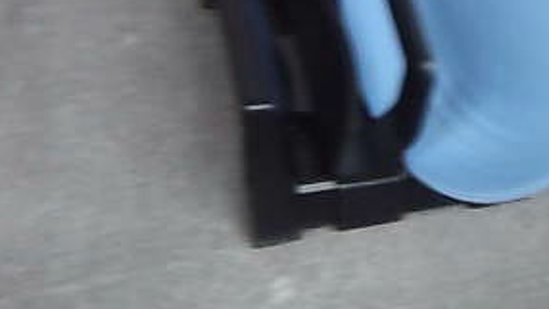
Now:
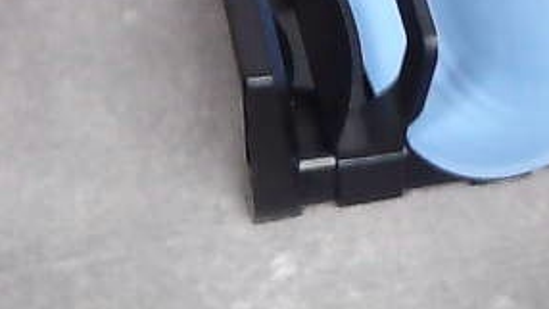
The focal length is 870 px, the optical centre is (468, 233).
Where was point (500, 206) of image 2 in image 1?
[498, 228]
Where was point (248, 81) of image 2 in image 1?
[246, 107]
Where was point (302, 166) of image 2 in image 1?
[301, 190]
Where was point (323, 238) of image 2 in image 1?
[322, 262]
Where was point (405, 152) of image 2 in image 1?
[404, 176]
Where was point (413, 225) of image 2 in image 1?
[412, 247]
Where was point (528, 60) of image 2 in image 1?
[526, 84]
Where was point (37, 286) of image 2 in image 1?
out of view
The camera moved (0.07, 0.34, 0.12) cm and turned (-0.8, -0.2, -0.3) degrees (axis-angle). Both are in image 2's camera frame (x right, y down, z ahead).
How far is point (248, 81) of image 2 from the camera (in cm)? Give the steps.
Match in image 1: (246, 107)
Lens distortion: small
Without the rotation = (246, 107) rotated by (0.8, 0.2, 0.3) degrees = (249, 94)
Shift in y = 94 − 81 = 13 px
Pixels from centre = 94 − 233 = -139 px
Depth = (focal length × move down − pixels from centre × move ahead) ÷ shift = (870 × 0.34 − (-139) × 0.12) ÷ 13 = (295.8 − (-16.68)) ÷ 13 = 312.48 ÷ 13 = 24.0 cm
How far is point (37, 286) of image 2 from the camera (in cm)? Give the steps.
Match in image 1: out of view, so can't triangulate
Depth by eye ≈ 27.9 cm
